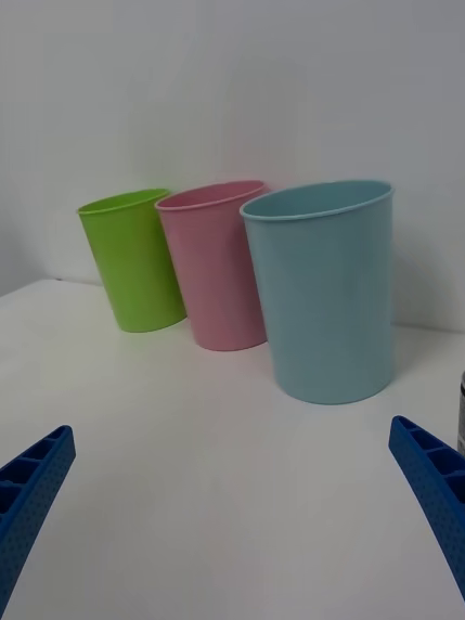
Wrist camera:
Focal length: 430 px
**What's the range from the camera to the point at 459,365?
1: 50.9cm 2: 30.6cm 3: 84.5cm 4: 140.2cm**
1: 50.9cm

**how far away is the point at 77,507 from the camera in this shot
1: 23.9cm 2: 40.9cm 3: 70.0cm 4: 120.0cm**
2: 40.9cm

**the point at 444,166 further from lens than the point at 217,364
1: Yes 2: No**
2: No

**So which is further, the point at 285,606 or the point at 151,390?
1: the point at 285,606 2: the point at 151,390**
2: the point at 151,390

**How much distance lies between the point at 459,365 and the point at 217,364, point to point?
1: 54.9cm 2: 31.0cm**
2: 31.0cm

